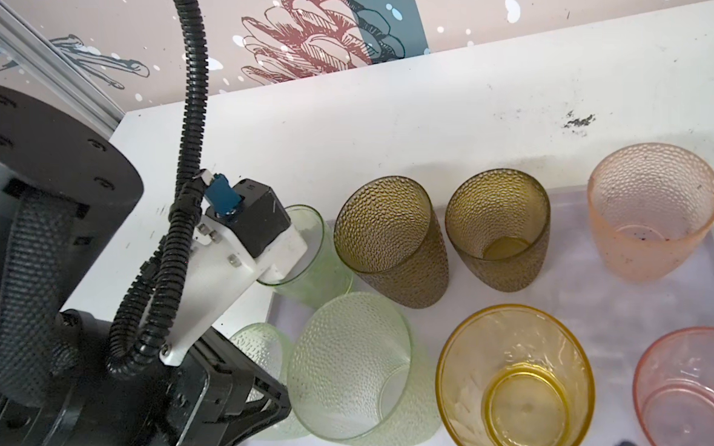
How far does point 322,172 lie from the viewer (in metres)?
0.503

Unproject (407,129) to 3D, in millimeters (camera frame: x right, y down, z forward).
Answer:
(62, -102, 477)

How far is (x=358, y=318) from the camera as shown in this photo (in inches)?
9.80

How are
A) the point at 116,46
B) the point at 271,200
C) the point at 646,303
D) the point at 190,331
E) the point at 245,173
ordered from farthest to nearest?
1. the point at 116,46
2. the point at 245,173
3. the point at 646,303
4. the point at 271,200
5. the point at 190,331

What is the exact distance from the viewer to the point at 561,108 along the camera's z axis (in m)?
0.396

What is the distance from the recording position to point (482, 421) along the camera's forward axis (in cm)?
27.8

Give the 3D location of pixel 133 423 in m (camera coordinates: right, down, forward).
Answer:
(-0.098, 0.084, 0.195)

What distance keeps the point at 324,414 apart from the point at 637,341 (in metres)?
0.220

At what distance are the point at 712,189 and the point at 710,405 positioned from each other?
0.127m

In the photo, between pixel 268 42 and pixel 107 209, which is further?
pixel 268 42

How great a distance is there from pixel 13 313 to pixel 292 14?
20.69 inches

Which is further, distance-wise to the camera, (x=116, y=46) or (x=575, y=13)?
(x=116, y=46)

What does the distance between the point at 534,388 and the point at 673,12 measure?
1.303 feet

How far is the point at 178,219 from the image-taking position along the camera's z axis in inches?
7.81

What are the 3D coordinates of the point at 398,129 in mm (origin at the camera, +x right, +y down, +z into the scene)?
(52, -103, 484)

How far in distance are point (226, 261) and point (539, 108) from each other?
34.5 cm

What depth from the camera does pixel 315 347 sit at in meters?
0.251

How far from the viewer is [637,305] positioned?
0.907ft

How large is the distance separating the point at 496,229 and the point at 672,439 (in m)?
0.179

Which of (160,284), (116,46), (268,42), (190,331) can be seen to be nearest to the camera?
(160,284)

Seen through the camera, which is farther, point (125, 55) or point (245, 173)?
point (125, 55)

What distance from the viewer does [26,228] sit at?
0.416ft

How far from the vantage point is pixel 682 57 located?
0.363 metres
